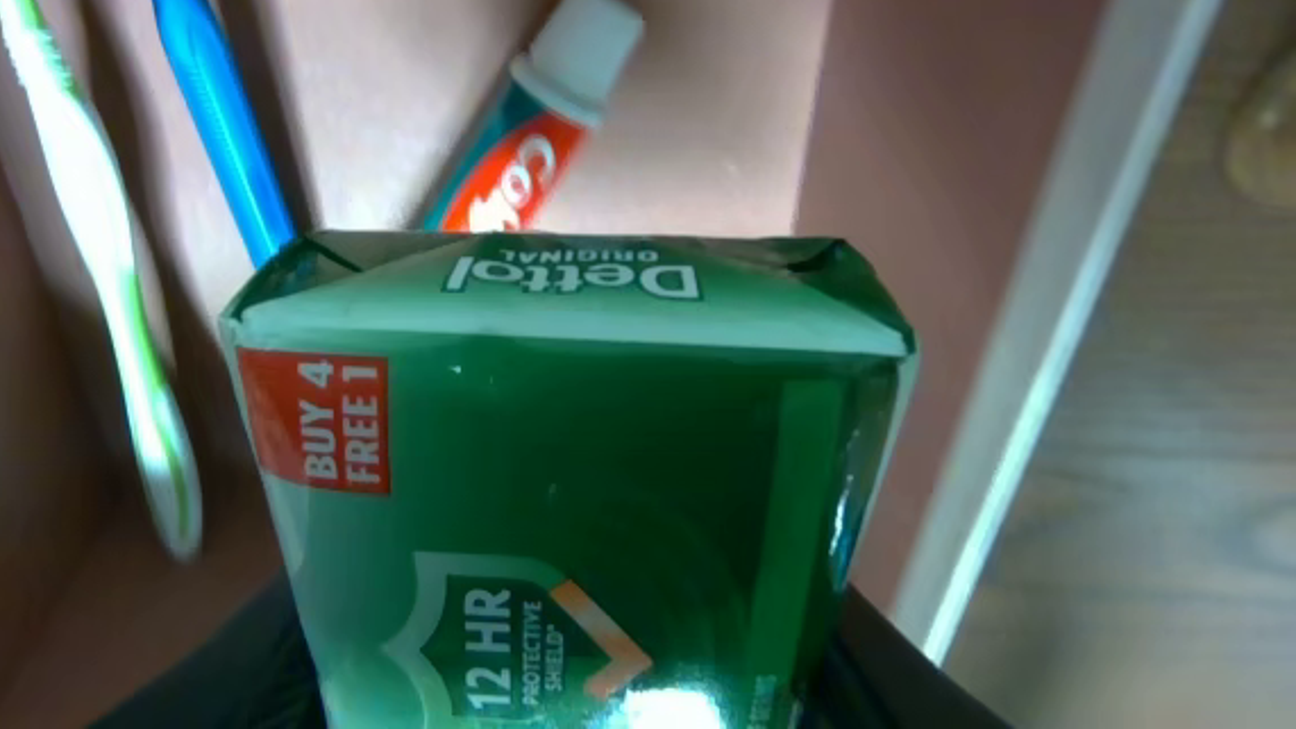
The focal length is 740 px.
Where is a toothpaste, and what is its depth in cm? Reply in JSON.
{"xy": [548, 112], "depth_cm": 16.1}
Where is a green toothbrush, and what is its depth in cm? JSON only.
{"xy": [73, 137], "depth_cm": 14.5}
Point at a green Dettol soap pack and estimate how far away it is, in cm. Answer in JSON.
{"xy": [573, 421], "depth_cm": 5.5}
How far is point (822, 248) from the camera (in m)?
0.072
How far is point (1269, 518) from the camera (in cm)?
26.7
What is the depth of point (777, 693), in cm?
6.5
